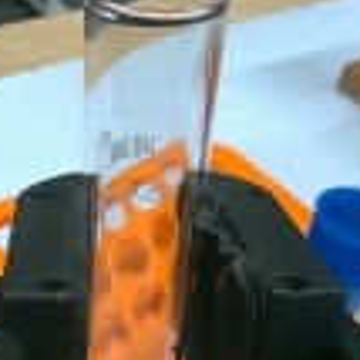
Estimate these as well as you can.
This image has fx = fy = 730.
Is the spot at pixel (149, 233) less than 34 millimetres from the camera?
Nope.
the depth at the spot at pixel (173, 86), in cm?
The estimated depth of the spot at pixel (173, 86) from the camera is 6.8 centimetres.
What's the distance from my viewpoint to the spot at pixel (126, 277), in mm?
From the viewpoint of this photo, the spot at pixel (126, 277) is 81 millimetres away.
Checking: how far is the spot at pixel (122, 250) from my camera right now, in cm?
The camera is separated from the spot at pixel (122, 250) by 7.8 centimetres.
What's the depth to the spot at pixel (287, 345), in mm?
The camera is separated from the spot at pixel (287, 345) by 73 millimetres.
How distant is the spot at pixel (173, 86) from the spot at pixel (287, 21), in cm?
The spot at pixel (287, 21) and the spot at pixel (173, 86) sit about 42.6 centimetres from each other.
